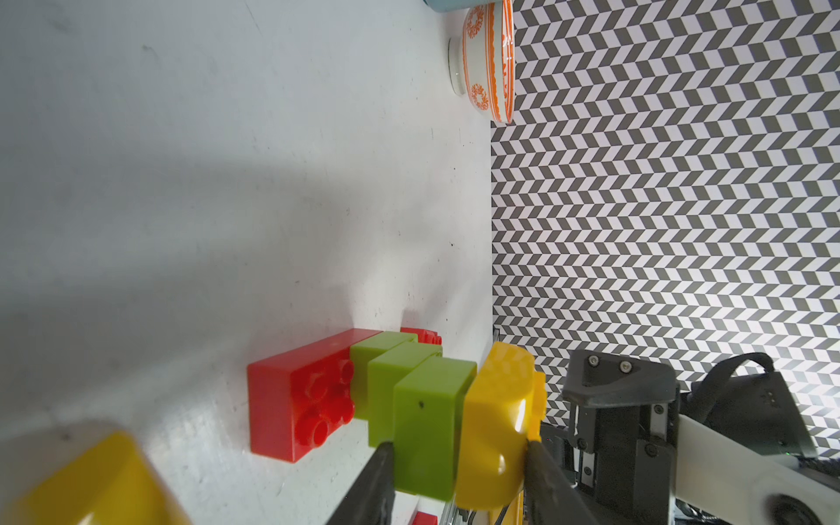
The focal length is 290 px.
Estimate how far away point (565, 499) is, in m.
0.067
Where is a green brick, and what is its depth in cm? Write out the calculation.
Location: (430, 392)
Opposite edges: (394, 419), (459, 431)
Span in the image = sqrt((459 - 394)^2 + (431 - 419)^2) = 66 px
True span: about 2.0 cm
Depth = focal length * true span / span in the image = 290 * 2.0 / 66 = 8.8 cm
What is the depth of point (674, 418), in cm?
18.8
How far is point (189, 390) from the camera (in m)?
0.087
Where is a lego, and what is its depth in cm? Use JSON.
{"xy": [299, 383], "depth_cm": 10.3}
